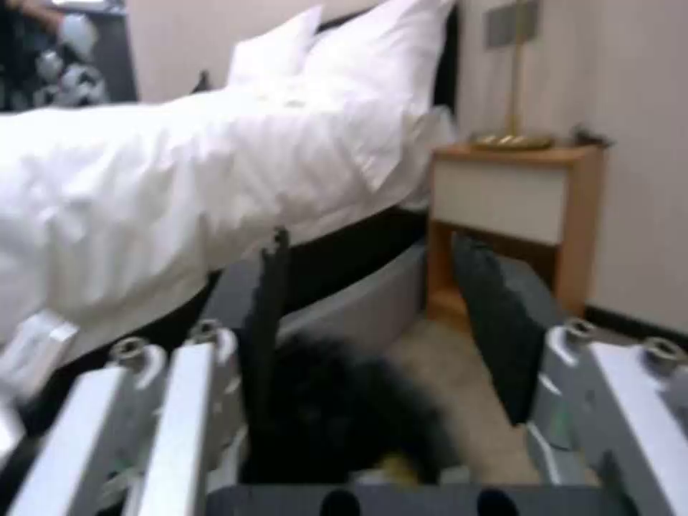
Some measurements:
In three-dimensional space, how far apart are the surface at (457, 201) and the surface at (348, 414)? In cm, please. 87.6
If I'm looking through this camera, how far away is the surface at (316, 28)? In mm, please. 1685
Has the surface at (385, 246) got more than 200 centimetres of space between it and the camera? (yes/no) no
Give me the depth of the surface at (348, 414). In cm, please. 26.8
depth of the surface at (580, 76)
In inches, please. 41.8
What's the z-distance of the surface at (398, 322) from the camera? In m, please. 1.103
